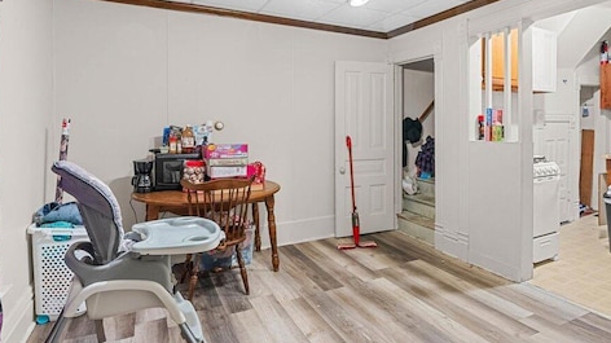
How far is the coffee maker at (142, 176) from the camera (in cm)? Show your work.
Edges: (142, 159), (142, 193)
Actual size ≈ 28.3 cm
Size in the image = 193 - 159 = 34 px
Focal length ≈ 400 px
Distance = focal length · actual size / size in the image = 400 · 28.3 / 34 = 332.9 cm
